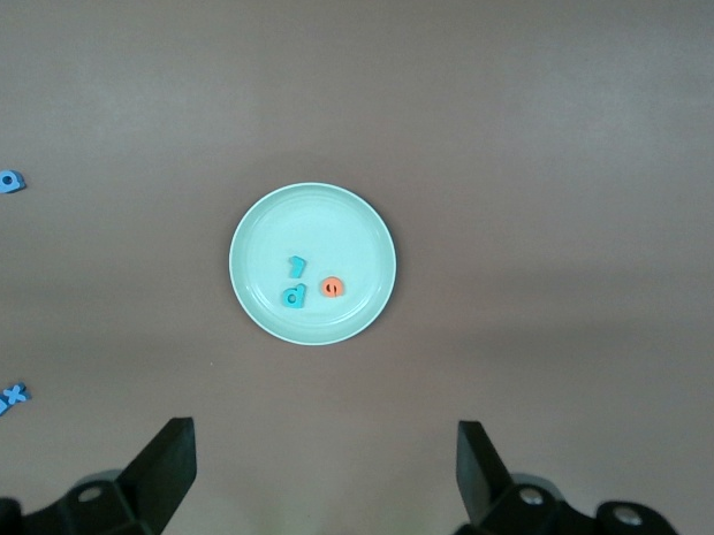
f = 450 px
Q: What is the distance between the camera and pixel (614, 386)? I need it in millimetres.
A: 587 mm
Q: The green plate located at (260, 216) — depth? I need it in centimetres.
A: 53.2 cm
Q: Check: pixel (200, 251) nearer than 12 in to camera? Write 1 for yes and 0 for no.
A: 0
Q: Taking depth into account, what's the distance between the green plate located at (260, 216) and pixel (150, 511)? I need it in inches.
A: 17.2 in
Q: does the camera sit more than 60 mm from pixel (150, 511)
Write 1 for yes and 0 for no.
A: 1
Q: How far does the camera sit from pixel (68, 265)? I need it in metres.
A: 0.559 m
